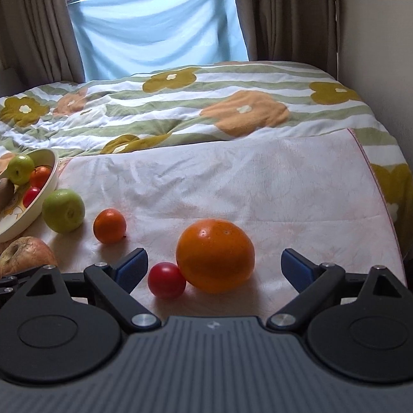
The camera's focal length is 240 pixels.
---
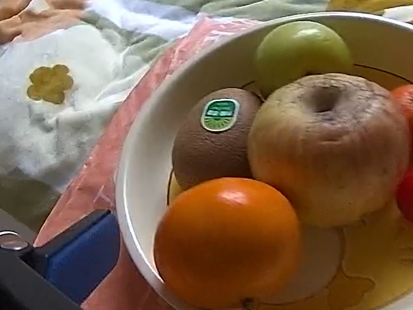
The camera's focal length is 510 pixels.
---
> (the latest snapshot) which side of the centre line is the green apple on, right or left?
Right
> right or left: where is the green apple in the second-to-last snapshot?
Left
